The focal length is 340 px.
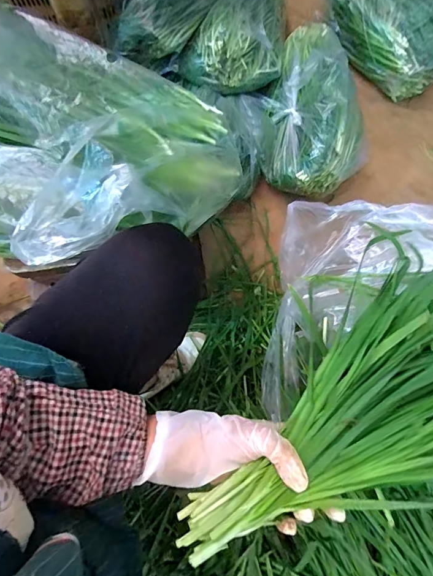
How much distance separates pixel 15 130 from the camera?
17.67 inches

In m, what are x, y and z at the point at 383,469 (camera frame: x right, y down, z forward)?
(0.150, 0.162, 0.321)

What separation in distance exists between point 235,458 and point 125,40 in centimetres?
94.8

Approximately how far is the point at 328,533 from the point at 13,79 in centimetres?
75.8

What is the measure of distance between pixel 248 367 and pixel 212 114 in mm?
462

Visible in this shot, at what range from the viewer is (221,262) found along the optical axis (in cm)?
83.9

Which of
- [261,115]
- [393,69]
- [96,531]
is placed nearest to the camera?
[96,531]

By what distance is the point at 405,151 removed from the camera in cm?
89.3

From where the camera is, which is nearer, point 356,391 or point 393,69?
point 356,391

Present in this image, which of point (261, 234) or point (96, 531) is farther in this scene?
point (261, 234)

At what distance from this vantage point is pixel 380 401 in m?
0.355

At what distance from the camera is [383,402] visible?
1.162 ft

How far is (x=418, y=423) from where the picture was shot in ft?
1.128

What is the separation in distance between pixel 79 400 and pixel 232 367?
419mm

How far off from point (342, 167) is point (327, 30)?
0.427 metres

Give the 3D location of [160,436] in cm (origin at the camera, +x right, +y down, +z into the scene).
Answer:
(-5.3, 13.9, 33.1)

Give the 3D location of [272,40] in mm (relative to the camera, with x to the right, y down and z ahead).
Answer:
(151, -668, 881)

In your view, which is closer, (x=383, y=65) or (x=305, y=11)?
(x=383, y=65)

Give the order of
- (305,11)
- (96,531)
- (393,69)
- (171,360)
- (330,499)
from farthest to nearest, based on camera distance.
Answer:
1. (305,11)
2. (393,69)
3. (171,360)
4. (96,531)
5. (330,499)

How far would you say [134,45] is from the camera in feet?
2.676

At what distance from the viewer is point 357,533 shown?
499 millimetres

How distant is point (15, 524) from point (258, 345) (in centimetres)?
50.7

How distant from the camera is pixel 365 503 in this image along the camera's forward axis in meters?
0.314
